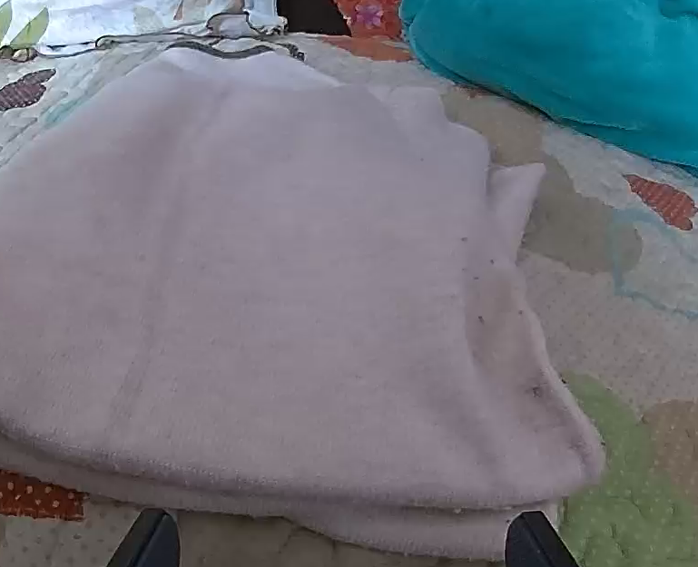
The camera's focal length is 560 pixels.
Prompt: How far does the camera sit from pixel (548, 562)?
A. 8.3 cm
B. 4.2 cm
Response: A

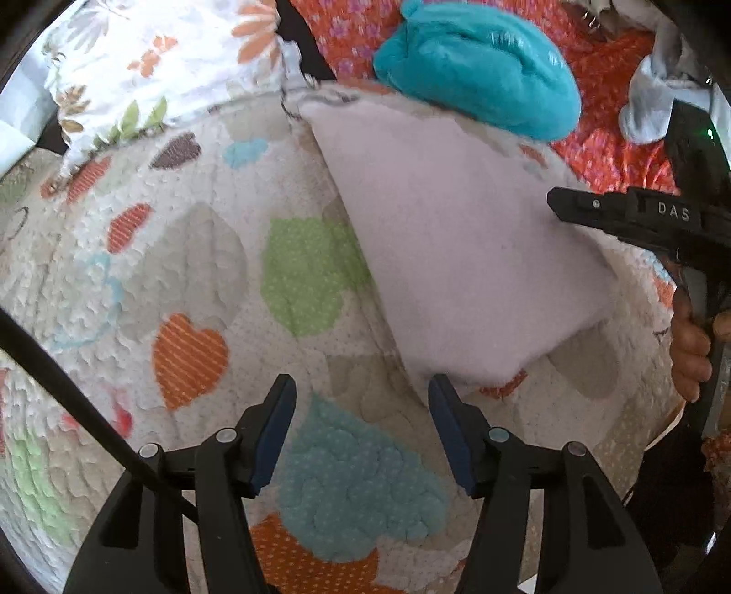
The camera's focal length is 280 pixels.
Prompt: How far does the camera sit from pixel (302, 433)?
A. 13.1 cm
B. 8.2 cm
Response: A

